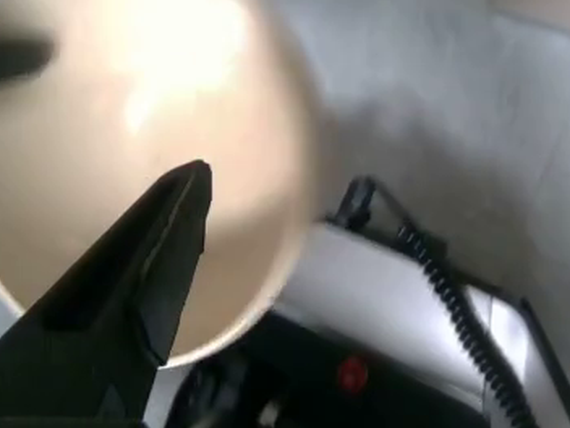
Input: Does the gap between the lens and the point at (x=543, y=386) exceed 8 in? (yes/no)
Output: yes
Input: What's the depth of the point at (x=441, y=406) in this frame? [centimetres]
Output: 48.7 cm
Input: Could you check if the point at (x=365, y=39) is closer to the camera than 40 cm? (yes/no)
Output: no
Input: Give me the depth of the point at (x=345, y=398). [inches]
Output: 20.9 in
